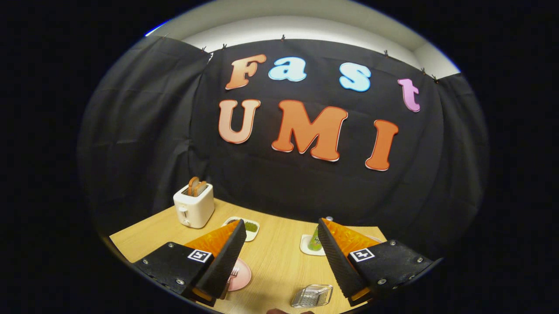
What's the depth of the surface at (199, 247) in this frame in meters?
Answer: about 0.078 meters
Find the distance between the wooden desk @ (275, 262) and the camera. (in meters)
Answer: about 0.379 meters
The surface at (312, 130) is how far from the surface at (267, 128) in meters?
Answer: about 0.251 meters
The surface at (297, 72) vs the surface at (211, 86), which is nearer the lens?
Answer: the surface at (297, 72)
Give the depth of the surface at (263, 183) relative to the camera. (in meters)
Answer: about 0.847 meters
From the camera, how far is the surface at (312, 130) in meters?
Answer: about 0.730 meters
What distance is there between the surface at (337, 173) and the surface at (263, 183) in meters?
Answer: about 0.435 meters
